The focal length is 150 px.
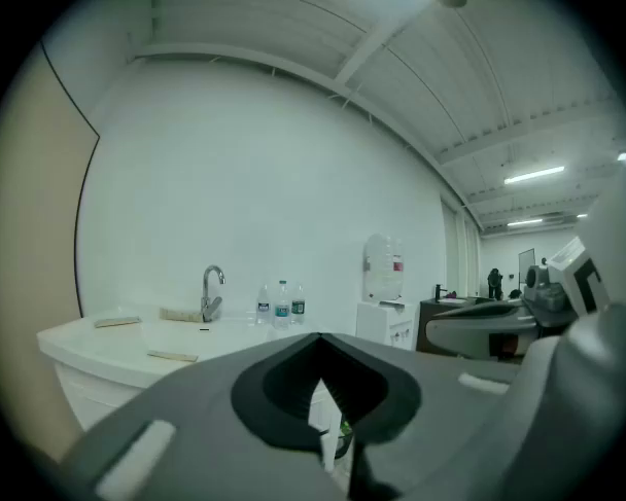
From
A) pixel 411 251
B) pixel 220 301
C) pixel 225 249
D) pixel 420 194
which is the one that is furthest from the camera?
pixel 420 194

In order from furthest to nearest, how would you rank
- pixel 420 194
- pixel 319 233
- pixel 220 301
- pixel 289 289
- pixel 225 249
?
pixel 420 194 → pixel 319 233 → pixel 289 289 → pixel 225 249 → pixel 220 301

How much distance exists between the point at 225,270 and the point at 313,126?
3.548ft

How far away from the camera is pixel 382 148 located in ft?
4.267

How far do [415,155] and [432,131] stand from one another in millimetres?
408

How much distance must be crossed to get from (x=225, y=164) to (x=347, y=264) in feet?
2.918

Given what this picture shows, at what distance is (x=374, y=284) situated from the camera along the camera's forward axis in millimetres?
939

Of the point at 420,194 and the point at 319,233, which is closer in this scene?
the point at 319,233

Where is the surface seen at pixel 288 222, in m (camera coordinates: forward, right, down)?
(0.801, -0.127, -0.146)

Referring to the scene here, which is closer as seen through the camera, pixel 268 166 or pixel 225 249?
pixel 225 249

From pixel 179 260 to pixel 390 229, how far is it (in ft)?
4.634

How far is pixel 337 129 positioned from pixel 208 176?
0.992 metres

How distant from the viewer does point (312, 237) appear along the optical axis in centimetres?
85.9

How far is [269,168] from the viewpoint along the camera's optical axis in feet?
2.536

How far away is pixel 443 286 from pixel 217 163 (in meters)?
2.537

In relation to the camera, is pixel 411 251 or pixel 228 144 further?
pixel 411 251

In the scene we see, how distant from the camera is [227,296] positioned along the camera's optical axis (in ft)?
2.086

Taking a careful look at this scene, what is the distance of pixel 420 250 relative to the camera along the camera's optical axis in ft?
4.792

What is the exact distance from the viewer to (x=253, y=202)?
72.6 centimetres

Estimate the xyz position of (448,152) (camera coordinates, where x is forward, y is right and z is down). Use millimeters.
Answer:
(1575, 1919, -1423)

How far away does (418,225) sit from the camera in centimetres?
148.1

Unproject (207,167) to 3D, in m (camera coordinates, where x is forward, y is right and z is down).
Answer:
(0.632, -0.518, -0.412)

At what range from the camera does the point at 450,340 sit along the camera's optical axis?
0.097 m
